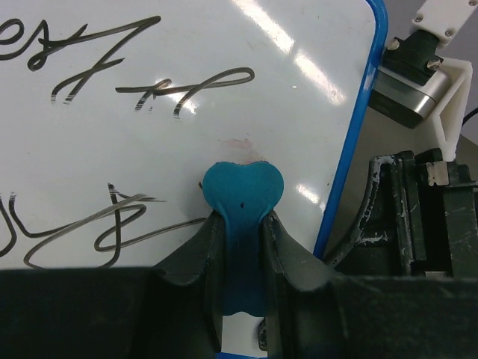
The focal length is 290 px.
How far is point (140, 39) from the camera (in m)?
0.137
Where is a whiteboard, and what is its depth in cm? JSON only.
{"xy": [97, 116], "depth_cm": 14.2}
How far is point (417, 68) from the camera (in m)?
0.127
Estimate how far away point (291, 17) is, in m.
0.139
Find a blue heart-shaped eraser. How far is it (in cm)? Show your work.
Pixel: (244, 192)
Endpoints: (243, 165), (243, 310)
Size in pixels = 310 - 165 = 145 px
Physical size ~ 6.5 cm
Depth = focal length * physical size / size in pixels = 290 * 6.5 / 145 = 13.0 cm
